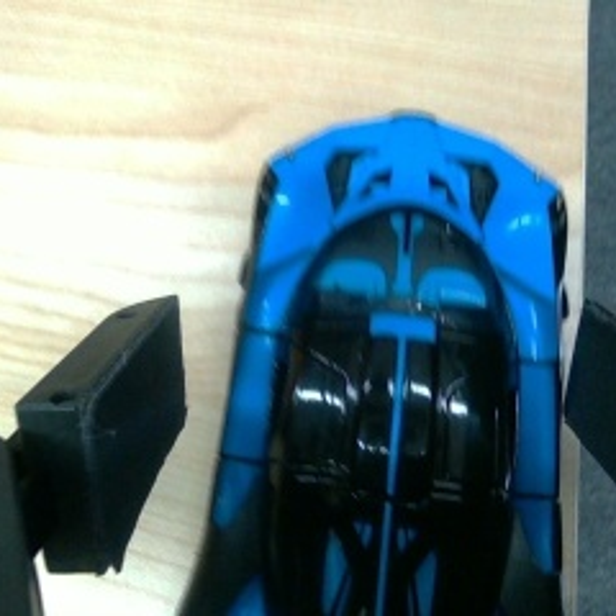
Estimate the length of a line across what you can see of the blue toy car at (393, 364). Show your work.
Real span ≈ 5.3 cm
Endpoints: (238, 361), (558, 369)
Apparent span = sqrt((558 - 238)^2 + (369 - 361)^2) = 320 px
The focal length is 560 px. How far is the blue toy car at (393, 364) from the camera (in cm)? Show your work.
Depth = focal length * real span / apparent span = 560 * 5.3 / 320 = 9.3 cm
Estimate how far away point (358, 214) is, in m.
0.115
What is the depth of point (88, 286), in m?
0.143
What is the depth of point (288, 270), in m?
0.113
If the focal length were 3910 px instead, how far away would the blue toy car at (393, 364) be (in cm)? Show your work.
Depth = focal length * real span / apparent span = 3910 * 5.3 / 320 = 64.8 cm
